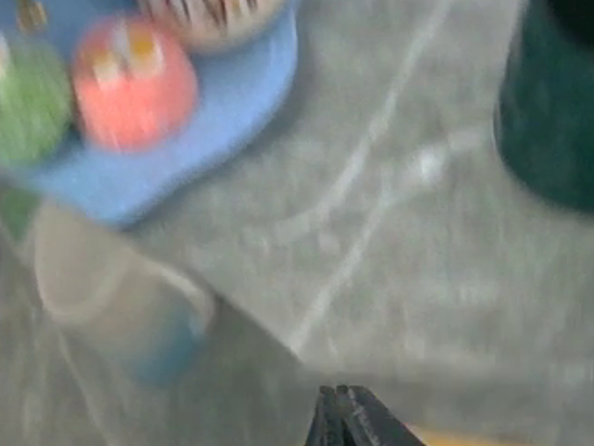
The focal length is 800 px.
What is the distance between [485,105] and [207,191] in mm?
126

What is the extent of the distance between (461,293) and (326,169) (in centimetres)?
7.7

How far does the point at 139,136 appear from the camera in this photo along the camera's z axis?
0.330 meters

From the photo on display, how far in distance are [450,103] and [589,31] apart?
6.1cm

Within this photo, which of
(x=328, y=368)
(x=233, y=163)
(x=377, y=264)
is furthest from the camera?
(x=233, y=163)

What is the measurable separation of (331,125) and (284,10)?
55mm

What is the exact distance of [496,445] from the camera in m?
0.277

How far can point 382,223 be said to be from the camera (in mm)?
324

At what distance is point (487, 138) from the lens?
0.344 metres

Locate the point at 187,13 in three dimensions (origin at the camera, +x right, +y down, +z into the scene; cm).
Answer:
(-4.6, -8.6, 33.8)

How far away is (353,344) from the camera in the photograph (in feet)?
0.978

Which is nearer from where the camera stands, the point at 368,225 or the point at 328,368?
the point at 328,368

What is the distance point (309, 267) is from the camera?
31.4 centimetres

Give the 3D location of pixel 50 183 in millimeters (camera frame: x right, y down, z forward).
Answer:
(-103, -16, 329)

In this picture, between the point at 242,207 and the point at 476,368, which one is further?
the point at 242,207

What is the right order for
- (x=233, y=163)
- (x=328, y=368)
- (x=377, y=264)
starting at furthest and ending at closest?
(x=233, y=163) > (x=377, y=264) > (x=328, y=368)

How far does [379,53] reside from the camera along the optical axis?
36.8 cm

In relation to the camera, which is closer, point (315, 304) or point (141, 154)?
point (315, 304)

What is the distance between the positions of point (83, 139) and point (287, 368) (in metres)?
0.134

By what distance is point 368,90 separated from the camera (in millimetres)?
357

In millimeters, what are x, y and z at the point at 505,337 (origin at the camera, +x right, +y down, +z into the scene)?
(78, 43, 299)

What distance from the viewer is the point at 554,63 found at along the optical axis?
0.871 ft

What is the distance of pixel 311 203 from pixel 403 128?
2.11 inches
